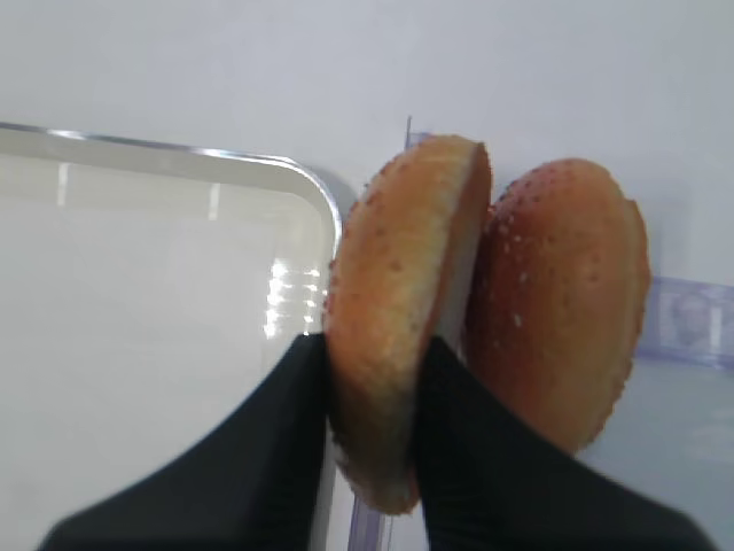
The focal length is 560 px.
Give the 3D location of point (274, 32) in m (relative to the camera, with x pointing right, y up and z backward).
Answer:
(-0.041, 0.096, -0.240)

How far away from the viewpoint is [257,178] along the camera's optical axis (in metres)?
0.230

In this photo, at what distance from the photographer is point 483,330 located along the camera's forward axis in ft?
0.519

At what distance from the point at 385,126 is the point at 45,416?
0.194 m

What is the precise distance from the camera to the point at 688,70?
22.6 cm

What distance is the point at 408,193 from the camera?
0.110 metres

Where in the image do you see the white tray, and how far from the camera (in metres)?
(150, 311), 0.243 metres

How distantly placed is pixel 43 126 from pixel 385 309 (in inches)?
8.56

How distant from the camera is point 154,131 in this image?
0.244 metres

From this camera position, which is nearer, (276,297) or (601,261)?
(601,261)

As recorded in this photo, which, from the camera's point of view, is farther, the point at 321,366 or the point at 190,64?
the point at 190,64

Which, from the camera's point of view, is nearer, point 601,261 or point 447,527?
point 447,527

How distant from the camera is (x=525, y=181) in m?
0.169

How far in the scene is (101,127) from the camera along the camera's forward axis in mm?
245

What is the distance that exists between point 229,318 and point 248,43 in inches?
4.66

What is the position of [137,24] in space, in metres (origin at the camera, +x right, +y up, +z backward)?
(-0.101, 0.101, -0.244)

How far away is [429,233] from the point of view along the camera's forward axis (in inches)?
4.10

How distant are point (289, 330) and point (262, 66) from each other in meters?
0.114
